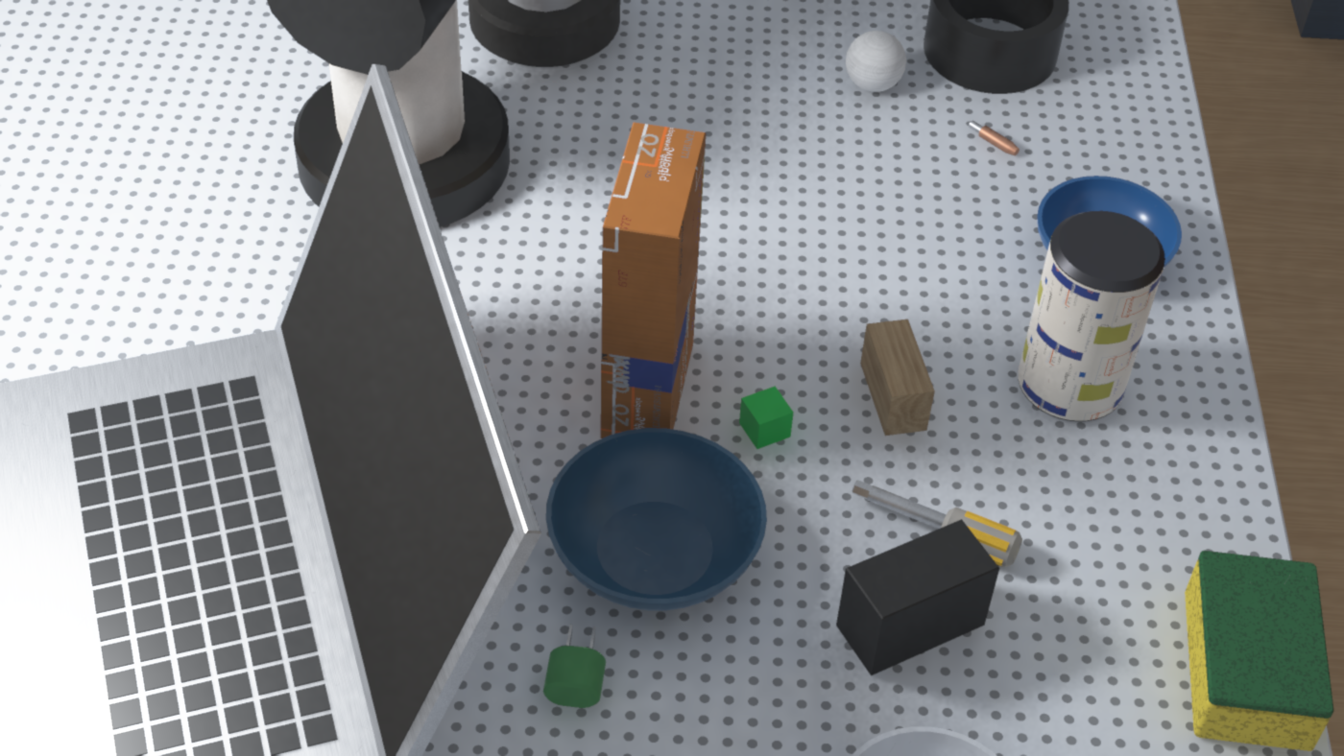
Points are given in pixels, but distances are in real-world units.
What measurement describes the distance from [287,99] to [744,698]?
575 millimetres

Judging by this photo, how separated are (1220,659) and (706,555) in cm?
28.7

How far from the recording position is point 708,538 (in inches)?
44.10

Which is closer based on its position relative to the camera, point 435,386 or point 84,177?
point 435,386

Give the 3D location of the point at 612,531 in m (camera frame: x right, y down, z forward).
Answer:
(-0.034, 0.089, 1.121)

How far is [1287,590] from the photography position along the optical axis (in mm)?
1065

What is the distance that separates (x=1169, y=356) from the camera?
1233mm

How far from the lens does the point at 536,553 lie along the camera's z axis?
1.114m

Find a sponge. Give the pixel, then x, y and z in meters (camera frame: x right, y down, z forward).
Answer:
[1258, 651], at (0.312, 0.146, 1.038)

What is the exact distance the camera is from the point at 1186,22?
2.647m

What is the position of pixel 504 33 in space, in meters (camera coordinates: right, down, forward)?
(-0.119, -0.245, 1.382)

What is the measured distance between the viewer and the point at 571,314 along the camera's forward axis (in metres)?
1.240

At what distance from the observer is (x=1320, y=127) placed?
98.88 inches

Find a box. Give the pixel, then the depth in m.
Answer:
(650, 277), 1.062 m

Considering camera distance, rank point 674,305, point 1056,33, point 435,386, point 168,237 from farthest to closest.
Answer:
1. point 1056,33
2. point 168,237
3. point 674,305
4. point 435,386

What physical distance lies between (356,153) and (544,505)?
229mm

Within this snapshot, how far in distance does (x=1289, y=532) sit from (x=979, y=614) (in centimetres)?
110.5

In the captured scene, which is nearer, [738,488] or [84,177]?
[738,488]

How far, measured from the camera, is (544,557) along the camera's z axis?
3.649 feet
